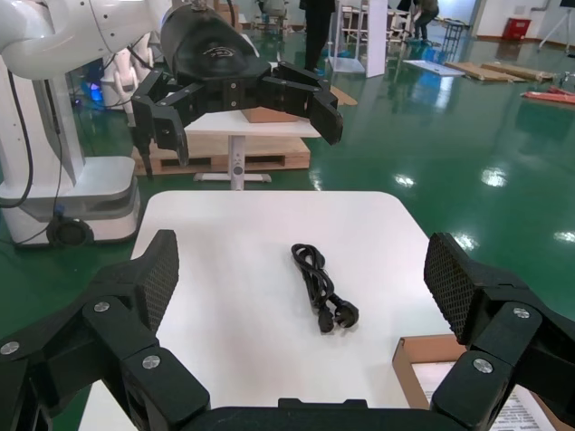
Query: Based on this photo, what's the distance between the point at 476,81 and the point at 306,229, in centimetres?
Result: Roughly 491.1 cm.
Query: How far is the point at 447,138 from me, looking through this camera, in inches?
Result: I'd estimate 132.2 in.
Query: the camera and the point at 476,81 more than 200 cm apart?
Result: Yes.
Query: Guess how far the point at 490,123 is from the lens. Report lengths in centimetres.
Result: The camera is 365.6 cm from the point at 490,123.
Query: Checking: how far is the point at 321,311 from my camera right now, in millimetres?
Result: 590 mm.
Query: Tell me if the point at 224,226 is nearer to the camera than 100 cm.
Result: Yes.
